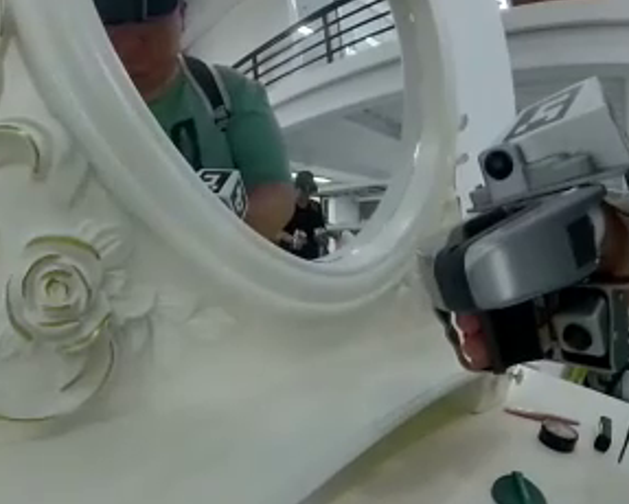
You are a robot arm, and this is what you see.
point (66, 353) z-depth: 6 inches
point (147, 307) distance to camera: 8 inches
point (395, 268)–point (288, 358) distance: 7 inches
point (139, 259) depth estimate: 8 inches
depth of point (395, 268): 16 inches
point (196, 257) range from camera: 9 inches
depth reading for point (299, 301): 12 inches
